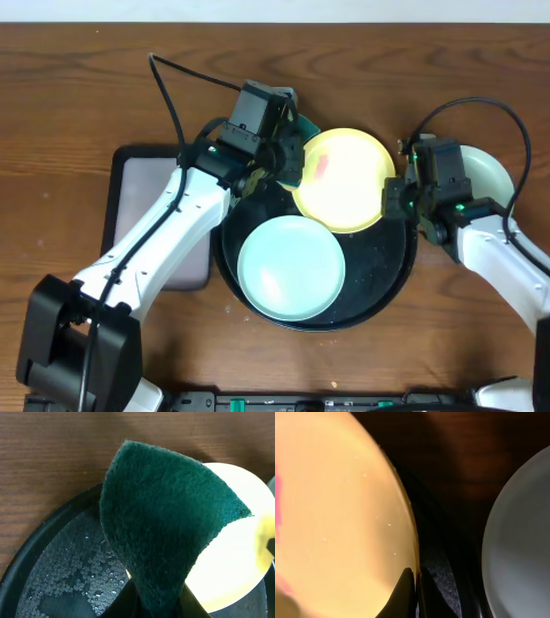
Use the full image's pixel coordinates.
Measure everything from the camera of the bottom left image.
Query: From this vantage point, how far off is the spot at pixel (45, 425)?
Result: 23cm
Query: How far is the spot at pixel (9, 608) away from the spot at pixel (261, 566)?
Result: 29cm
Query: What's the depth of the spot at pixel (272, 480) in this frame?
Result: 28cm
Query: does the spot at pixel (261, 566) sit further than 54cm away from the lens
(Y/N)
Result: N
